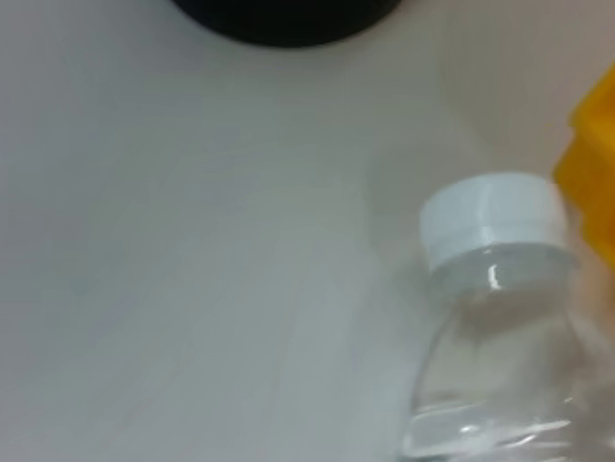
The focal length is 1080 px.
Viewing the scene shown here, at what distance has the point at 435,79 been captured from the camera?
0.941 feet

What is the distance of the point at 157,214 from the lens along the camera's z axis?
26.3 centimetres

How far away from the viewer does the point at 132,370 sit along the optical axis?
0.809ft

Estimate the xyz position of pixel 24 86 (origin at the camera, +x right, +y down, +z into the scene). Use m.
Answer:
(-0.071, -0.036, 0.273)

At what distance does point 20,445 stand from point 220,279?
0.190 ft

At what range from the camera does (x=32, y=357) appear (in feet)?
0.805

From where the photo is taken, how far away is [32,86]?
0.274 meters

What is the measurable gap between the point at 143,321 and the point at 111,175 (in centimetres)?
3.9

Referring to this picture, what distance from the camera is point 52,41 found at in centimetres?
27.9

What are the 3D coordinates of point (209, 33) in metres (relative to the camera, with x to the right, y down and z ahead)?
(-0.026, -0.052, 0.285)

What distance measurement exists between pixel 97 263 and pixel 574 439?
115mm

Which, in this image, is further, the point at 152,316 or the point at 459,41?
the point at 459,41

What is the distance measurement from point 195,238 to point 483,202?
71 mm

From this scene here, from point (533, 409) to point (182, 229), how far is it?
0.093 meters

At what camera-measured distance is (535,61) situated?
293mm

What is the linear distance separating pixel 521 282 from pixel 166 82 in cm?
10.4

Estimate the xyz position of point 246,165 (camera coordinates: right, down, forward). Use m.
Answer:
(-0.015, -0.017, 0.271)

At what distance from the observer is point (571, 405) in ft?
0.767

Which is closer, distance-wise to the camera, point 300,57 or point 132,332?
point 132,332

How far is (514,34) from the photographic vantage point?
11.63 inches
